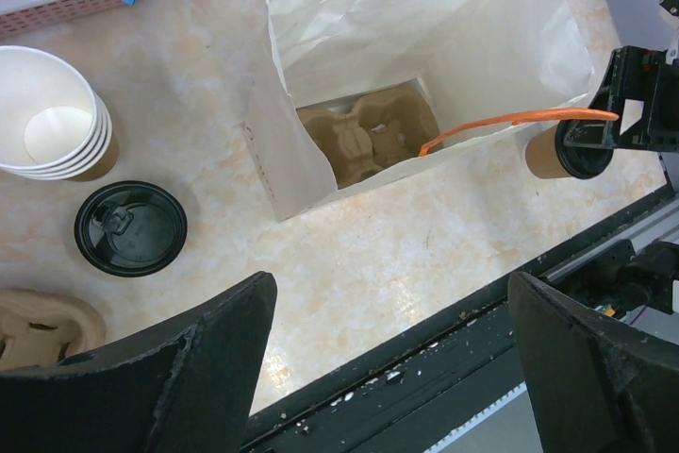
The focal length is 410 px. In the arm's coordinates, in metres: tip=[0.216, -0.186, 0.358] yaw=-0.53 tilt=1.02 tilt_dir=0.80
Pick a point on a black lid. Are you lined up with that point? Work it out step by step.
Black lid: pixel (132, 217)
Going straight down, the gripper lands at: (281, 273)
Offset right in the image: about -0.148 m
Offset up in the image: about 0.055 m
Image right, in the arm's axes = (cos(yaw), sin(yaw)) = (cos(-0.53), sin(-0.53)) = (0.863, -0.506)
Image up, in the arm's axes = (-sin(yaw), cos(yaw)) = (0.506, 0.863)
Move = offset right * image right + offset up * image up = -0.148 * (0.863, -0.506) + 0.055 * (0.506, 0.863) = (-0.100, 0.122) m
New position = tip + move = (0.216, -0.186) + (-0.100, 0.122) = (0.116, -0.064) m
Distance to move = sqrt((-0.100)^2 + 0.122^2) = 0.158 m
Lined up (within 0.02 m)? 0.158 >= 0.02, so no
